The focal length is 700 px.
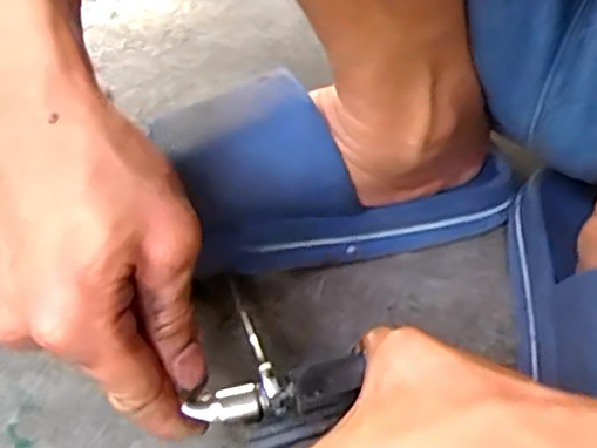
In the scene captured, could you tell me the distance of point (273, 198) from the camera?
37.1cm

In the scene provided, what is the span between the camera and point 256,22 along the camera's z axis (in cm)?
63.7

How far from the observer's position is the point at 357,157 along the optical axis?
372 millimetres

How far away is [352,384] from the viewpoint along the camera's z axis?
273 millimetres

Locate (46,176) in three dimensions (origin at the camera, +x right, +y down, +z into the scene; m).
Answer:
(-0.085, -0.016, 0.229)

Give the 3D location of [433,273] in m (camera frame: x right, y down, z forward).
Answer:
(0.077, 0.028, 0.416)

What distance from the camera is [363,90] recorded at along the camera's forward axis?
0.347 metres

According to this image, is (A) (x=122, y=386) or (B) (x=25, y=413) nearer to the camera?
(A) (x=122, y=386)

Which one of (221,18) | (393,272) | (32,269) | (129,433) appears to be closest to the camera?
(32,269)

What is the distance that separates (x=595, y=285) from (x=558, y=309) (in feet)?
0.089

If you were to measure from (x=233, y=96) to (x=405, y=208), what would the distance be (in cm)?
11.8

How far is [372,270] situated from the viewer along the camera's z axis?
1.364 feet

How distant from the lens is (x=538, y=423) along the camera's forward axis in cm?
20.4

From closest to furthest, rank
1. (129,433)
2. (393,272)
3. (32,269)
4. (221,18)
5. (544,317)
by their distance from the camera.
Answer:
(32,269), (129,433), (544,317), (393,272), (221,18)

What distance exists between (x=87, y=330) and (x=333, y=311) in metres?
0.190

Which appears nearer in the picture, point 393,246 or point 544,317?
point 544,317

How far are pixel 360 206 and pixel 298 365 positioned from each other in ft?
0.314

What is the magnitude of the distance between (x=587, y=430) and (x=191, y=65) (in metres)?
0.459

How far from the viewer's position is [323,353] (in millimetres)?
370

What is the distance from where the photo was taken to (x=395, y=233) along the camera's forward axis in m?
0.417

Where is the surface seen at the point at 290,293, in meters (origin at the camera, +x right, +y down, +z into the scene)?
(-0.005, 0.039, 0.398)

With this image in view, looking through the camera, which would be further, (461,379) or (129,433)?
(129,433)

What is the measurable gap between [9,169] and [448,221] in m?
0.271
